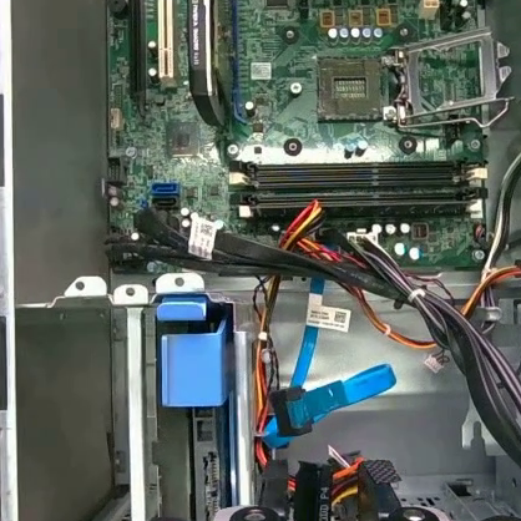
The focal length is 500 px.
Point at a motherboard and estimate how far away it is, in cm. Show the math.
Location: (262, 101)
Opposite edges: (109, 122), (485, 130)
Size in the image = sqrt((485 - 109)^2 + (130 - 122)^2) = 376 px
Actual size: about 24.5 cm
Distance = focal length * actual size / size in the image = 500 * 24.5 / 376 = 32.6 cm
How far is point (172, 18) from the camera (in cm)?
31.1
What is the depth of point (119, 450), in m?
0.330
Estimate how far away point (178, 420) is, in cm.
18.3
